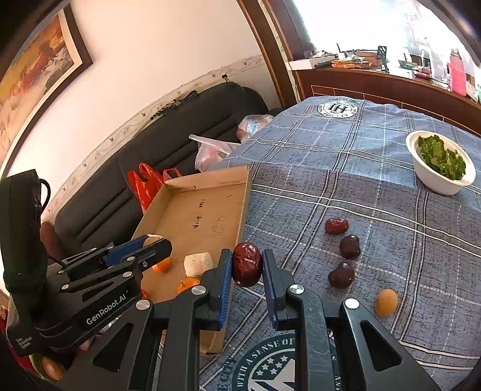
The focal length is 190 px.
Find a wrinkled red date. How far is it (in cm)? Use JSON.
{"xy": [246, 257], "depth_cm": 11.2}
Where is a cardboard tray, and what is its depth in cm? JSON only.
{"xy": [199, 212], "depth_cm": 33.7}
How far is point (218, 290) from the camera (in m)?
0.080
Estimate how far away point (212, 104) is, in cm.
105.1
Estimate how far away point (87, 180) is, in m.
0.973
